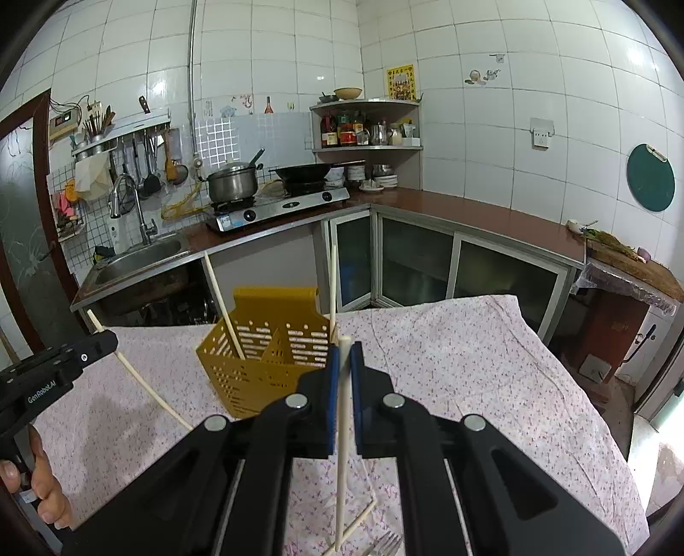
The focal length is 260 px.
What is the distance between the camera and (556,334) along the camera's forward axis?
864mm

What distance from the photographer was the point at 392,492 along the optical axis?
0.713 ft

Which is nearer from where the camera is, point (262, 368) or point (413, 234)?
point (262, 368)

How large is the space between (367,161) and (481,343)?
1789 mm

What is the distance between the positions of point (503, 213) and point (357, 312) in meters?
1.156

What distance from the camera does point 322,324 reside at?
30.7 cm

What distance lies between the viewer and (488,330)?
43.9 centimetres

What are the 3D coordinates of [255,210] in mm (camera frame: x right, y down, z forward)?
(-380, -307, 1083)

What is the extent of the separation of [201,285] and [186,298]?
1.405 feet

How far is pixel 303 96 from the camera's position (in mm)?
1478

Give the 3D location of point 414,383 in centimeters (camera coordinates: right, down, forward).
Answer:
(10.5, 15.1, 35.9)

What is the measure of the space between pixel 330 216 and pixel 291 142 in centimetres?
74.5

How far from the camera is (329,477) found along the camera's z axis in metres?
0.242

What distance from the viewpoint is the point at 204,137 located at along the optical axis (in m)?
1.199

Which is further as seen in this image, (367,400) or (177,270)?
(177,270)

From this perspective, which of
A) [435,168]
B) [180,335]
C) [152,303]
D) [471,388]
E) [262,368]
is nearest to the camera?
[262,368]

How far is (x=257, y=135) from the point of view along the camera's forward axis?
141.1 cm

